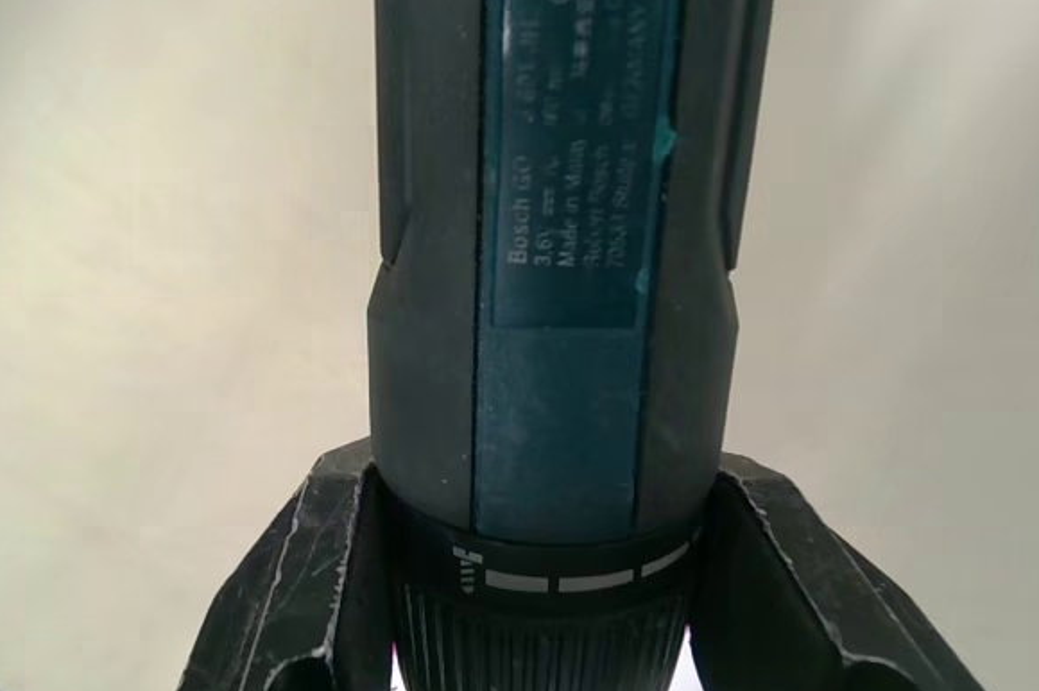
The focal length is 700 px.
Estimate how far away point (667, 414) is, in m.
0.063
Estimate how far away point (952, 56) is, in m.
0.095
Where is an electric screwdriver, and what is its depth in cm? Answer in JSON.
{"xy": [568, 95], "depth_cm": 5.6}
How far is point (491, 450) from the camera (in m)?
0.064
